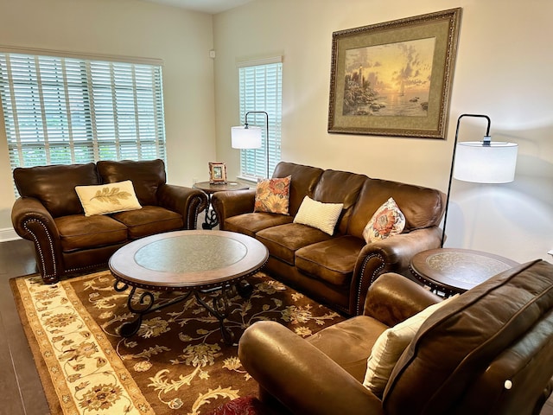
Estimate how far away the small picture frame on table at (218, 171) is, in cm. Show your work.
Edges: (217, 162), (217, 184)
Actual size ≈ 27.8 cm
Apparent size = 184 - 162 = 22 px
Focal length ≈ 380 px
Depth = focal length × actual size / apparent size = 380 × 27.8 / 22 = 480.2 cm
